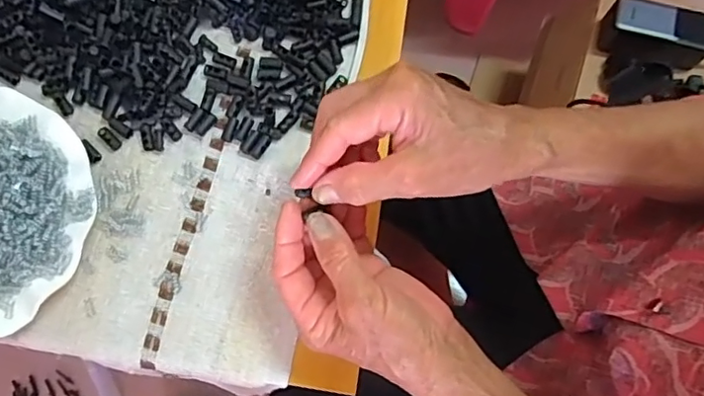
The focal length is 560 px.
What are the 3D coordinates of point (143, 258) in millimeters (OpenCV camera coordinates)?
(-152, 44, 399)

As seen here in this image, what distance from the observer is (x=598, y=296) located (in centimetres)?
43.2

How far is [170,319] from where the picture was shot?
38.7 centimetres

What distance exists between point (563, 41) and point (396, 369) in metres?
0.684

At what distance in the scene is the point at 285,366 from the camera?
385mm

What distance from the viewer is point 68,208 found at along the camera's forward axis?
38.6cm

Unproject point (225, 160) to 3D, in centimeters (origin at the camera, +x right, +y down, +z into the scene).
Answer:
(-9.7, -2.8, 42.9)

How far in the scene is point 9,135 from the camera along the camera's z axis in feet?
1.279

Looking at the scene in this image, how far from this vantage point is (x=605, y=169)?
36.7 centimetres

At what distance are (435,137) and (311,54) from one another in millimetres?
180

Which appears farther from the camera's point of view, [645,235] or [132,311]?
[645,235]

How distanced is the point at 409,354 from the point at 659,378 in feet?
0.467

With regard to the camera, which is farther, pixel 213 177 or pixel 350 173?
pixel 213 177

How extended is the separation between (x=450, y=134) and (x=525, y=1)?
1.002 metres

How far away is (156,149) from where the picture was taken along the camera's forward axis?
42.5 centimetres

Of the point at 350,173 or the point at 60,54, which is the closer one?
the point at 350,173

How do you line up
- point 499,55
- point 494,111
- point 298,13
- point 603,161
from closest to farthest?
point 494,111, point 603,161, point 298,13, point 499,55

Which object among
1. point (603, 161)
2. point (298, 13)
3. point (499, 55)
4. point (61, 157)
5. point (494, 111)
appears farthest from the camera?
point (499, 55)

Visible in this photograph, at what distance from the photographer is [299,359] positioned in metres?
0.387

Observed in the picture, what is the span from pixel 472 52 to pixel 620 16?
0.307 metres

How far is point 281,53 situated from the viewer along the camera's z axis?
0.460 metres

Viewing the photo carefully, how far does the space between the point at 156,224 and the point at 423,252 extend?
28.5 centimetres

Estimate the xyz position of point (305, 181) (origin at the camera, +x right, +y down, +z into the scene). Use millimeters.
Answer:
(-29, -9, 341)
